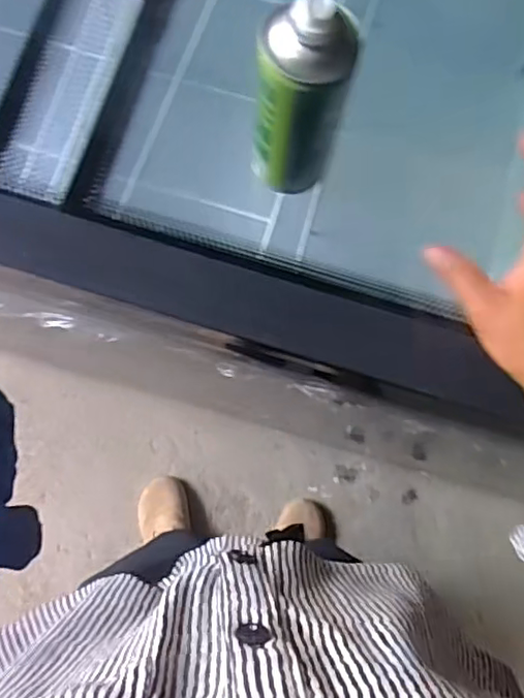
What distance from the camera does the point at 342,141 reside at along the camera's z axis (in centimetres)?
95.3

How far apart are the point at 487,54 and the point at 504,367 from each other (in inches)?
25.47

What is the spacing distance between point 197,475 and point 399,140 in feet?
2.431

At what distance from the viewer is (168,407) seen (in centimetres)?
129.8

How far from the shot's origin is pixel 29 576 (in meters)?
1.211

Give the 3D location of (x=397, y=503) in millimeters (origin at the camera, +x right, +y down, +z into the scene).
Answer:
(279, 318, 1305)

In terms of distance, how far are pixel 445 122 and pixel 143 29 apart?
0.528m

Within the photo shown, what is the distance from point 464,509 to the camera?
1.275 meters

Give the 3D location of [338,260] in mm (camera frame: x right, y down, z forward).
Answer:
(119, -138, 974)

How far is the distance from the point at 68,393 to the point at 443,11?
95.6 cm

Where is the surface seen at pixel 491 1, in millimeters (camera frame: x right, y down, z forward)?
(308, -467, 835)

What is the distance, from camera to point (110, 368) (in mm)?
1299

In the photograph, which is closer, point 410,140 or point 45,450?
point 410,140

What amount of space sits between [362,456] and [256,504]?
0.790ft

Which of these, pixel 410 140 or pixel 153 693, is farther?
pixel 410 140

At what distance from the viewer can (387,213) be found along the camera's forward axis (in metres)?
0.987

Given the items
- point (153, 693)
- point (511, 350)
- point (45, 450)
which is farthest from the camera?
point (45, 450)

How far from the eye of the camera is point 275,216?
2.595 ft

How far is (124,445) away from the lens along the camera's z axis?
1289 millimetres

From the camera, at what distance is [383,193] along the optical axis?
0.972m

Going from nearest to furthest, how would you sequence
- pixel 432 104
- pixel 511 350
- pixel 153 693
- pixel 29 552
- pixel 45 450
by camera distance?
pixel 153 693
pixel 511 350
pixel 29 552
pixel 432 104
pixel 45 450

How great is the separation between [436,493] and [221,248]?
0.932 meters

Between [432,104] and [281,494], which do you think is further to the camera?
[281,494]
